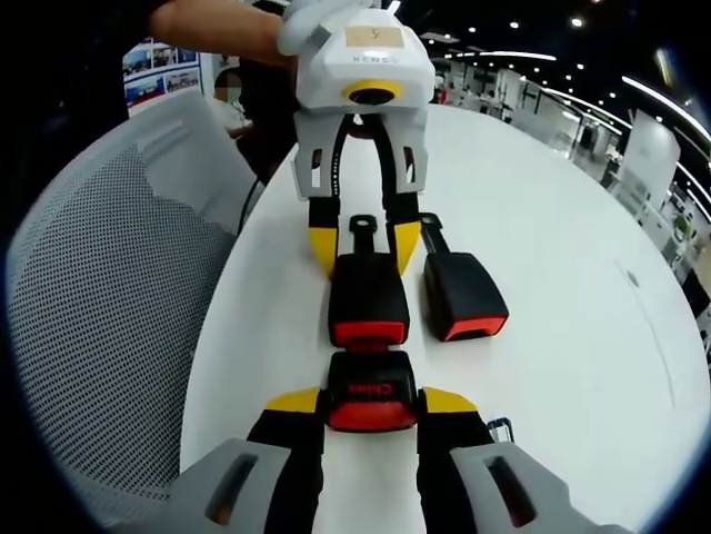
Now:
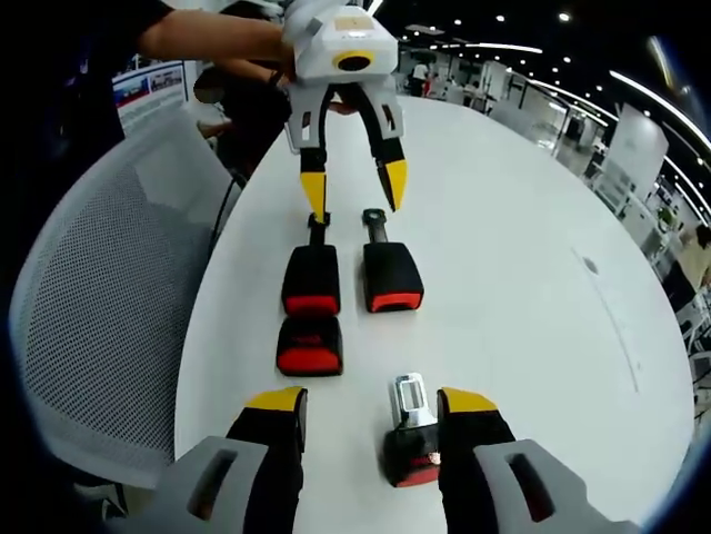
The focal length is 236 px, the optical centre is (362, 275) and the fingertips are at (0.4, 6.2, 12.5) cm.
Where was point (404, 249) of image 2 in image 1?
[476, 262]
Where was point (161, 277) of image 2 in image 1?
[169, 281]
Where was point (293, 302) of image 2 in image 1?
[344, 329]
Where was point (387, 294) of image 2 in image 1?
[466, 319]
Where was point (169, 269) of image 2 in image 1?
[177, 276]
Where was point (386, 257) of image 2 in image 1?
[458, 271]
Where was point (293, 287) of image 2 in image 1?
[343, 310]
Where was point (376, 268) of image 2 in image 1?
[450, 285]
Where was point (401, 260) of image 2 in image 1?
[476, 276]
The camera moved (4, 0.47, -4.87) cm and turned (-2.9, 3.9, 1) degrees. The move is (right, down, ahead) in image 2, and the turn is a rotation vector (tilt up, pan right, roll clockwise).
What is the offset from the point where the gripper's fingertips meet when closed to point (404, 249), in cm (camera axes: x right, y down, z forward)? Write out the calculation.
Match in image 1: (476, 262)
Lens distortion: too large to triangulate
Depth: about 23.7 cm
Right of the camera: about 4.4 cm
Down from the camera: about -2.6 cm
Offset = (right, down, depth) - fingertips = (4.4, -2.6, 23.7) - (0.4, 6.2, 12.5) = (4.0, -8.8, 11.2) cm
Is that point where the fingertips would close? no
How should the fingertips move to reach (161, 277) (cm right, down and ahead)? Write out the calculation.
Match in image 1: (169, 281)
Lens distortion: too large to triangulate
Depth: about 20.0 cm
Right of the camera: about -23.2 cm
Down from the camera: about 0.3 cm
Offset = (right, down, depth) - fingertips = (-23.2, 0.3, 20.0) - (0.4, 6.2, 12.5) = (-23.6, -5.9, 7.5) cm
Is that point where the fingertips would close? no
